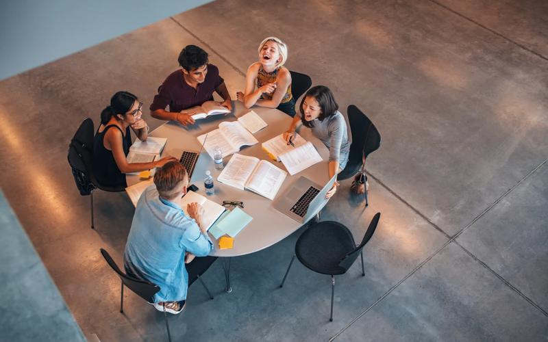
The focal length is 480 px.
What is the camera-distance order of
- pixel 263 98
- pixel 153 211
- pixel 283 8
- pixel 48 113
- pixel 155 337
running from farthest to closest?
pixel 283 8 > pixel 48 113 > pixel 263 98 > pixel 155 337 > pixel 153 211

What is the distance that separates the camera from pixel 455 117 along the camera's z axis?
5.33 metres

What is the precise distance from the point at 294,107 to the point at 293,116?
1.07 feet

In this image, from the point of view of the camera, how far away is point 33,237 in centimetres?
417

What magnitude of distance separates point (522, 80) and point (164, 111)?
433 cm

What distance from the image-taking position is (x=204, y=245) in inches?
121

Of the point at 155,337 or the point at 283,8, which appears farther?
the point at 283,8

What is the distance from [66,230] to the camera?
14.0ft

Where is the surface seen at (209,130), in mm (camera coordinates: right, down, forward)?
(-544, -342, 4004)

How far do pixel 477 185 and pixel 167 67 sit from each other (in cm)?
372

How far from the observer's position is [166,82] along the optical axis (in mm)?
4078

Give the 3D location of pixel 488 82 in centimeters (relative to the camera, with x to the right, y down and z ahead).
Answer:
(258, -107, 574)

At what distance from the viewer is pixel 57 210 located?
4395 mm

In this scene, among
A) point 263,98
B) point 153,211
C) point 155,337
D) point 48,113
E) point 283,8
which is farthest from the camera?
point 283,8

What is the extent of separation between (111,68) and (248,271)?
317 cm

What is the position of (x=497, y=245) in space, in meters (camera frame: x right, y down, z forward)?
(2.00, 0.66, 4.25)

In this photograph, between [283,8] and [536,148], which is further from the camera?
[283,8]

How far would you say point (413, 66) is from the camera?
19.4ft

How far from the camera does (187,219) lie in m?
2.95

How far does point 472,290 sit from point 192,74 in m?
2.93

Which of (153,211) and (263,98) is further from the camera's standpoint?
(263,98)

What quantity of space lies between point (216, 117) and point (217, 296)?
58.9 inches

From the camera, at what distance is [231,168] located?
368 cm
